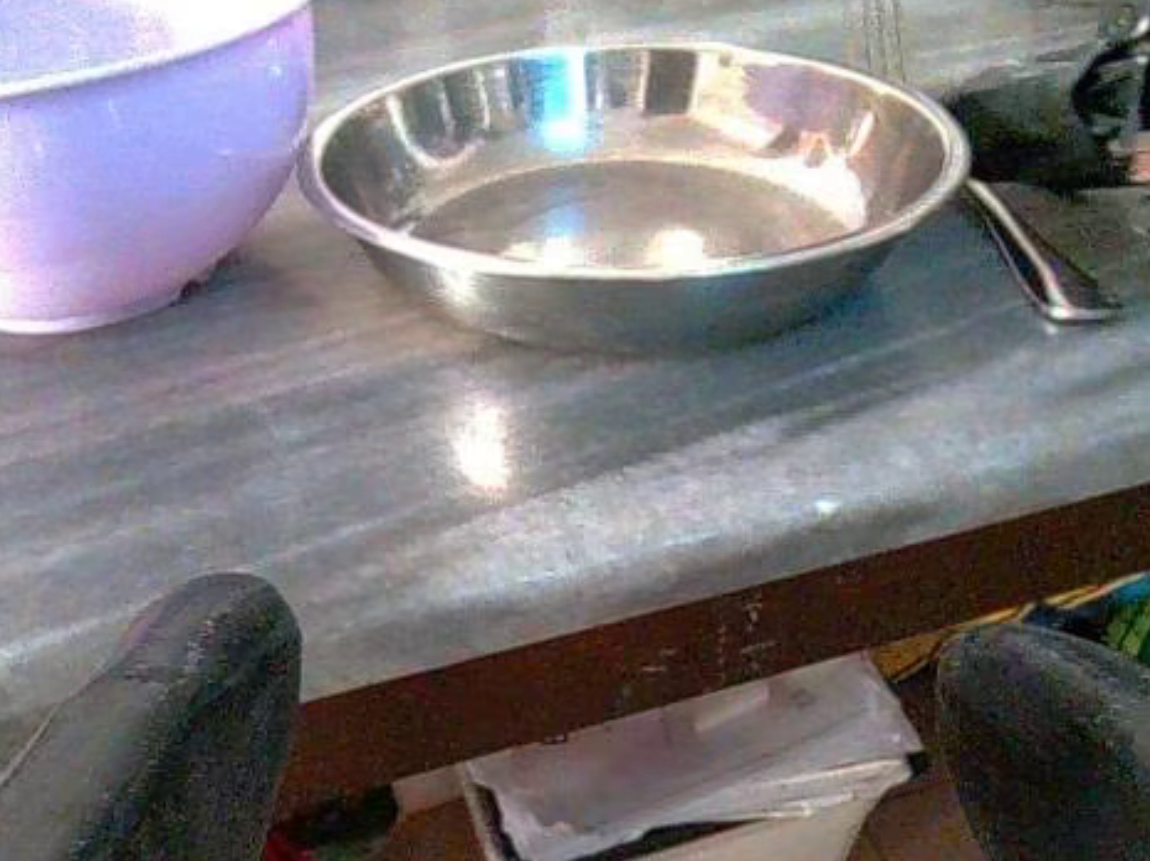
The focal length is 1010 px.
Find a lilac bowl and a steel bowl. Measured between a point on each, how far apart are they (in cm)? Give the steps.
Lilac bowl: at (30, 162), depth ≈ 19.0 cm
Steel bowl: at (651, 199), depth ≈ 26.7 cm
Difference in the image plane ≈ 12.8 cm
Depth difference = 26.7 − 19.0 = 7.7 cm
Total distance = √(difference in the image plane² + depth difference²) = √(12.8² + 7.7²) = 14.9 cm
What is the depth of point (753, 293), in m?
0.207
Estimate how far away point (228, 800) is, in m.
0.081
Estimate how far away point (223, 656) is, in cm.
8.2
